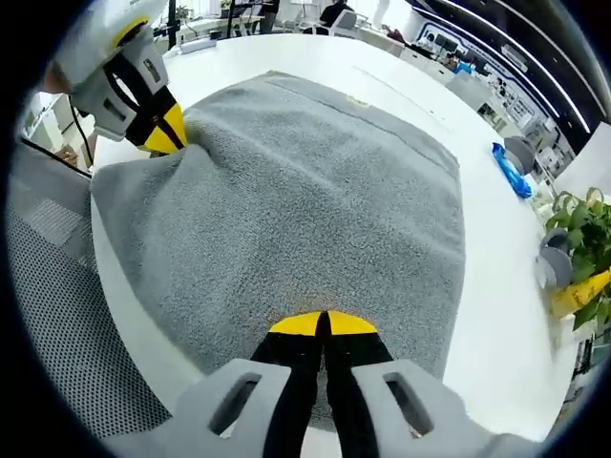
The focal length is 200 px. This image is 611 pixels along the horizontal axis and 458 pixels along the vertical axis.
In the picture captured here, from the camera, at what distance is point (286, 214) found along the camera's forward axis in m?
0.143

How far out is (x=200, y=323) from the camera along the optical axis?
97mm

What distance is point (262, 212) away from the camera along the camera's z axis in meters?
0.141

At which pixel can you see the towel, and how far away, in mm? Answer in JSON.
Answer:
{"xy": [316, 181], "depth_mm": 160}

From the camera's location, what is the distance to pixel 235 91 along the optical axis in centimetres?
21.7

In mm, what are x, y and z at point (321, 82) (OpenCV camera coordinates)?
(8, -241, 287)

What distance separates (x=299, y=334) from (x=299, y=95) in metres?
0.276

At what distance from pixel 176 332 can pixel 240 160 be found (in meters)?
0.141

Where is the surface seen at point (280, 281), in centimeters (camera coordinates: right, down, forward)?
(-2.3, 3.7, 12.2)

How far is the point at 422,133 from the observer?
26.8 cm

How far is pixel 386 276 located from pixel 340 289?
0.120 ft

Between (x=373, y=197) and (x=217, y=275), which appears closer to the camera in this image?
(x=217, y=275)

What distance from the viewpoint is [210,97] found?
0.202 m

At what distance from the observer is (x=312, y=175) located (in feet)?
0.539

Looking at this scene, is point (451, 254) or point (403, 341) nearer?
point (403, 341)

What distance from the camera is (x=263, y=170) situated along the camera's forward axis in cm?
15.6

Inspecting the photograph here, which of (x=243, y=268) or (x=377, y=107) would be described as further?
(x=377, y=107)

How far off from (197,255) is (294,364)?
96 millimetres
